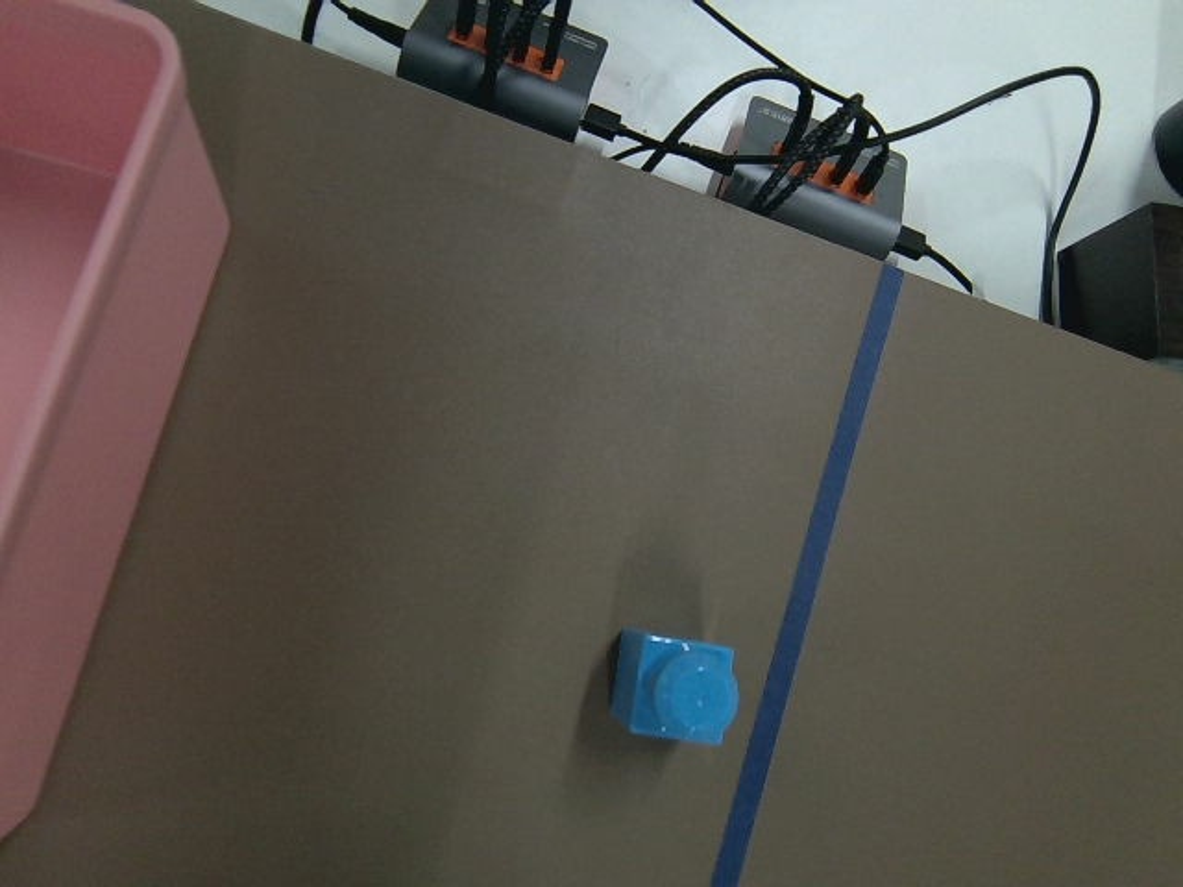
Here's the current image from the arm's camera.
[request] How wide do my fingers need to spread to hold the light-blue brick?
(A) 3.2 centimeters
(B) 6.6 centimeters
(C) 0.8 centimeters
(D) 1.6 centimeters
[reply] A
